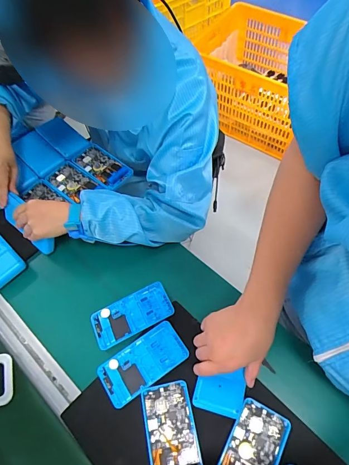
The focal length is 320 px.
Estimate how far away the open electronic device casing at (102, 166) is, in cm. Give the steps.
Opposite edges: (87, 142), (131, 176)
Physical span ≈ 12.4 cm
Apparent span = √((131 − 87)² + (176 − 142)²) = 56 px
Distance = focal length × physical span ÷ apparent span = 320 × 12.4 ÷ 56 = 70.9 cm
